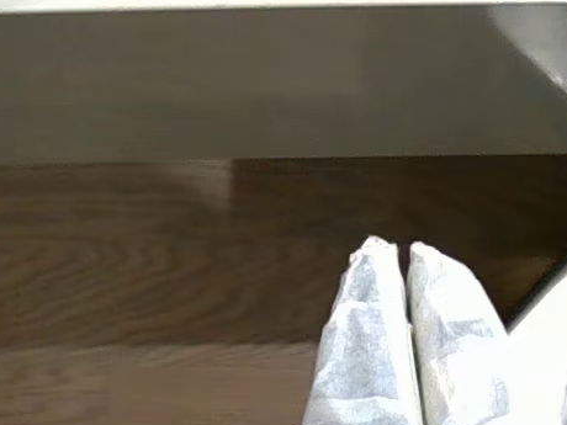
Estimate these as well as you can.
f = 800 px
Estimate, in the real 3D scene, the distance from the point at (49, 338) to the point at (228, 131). ~50.5 cm
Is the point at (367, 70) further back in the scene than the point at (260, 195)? no
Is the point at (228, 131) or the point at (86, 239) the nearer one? the point at (228, 131)
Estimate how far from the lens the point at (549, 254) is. ~82.5 cm
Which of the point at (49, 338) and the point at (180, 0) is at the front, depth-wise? the point at (180, 0)
